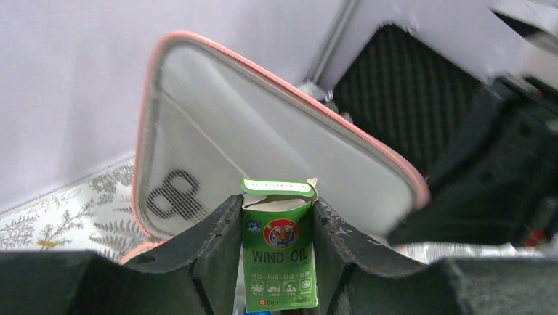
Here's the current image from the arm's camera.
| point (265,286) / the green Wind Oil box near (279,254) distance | 1.7cm |
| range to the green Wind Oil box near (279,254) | 13.3cm |
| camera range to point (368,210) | 22.6cm |
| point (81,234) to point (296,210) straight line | 37.5cm |
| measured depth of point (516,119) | 16.9cm |
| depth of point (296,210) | 13.0cm |
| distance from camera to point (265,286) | 13.6cm |
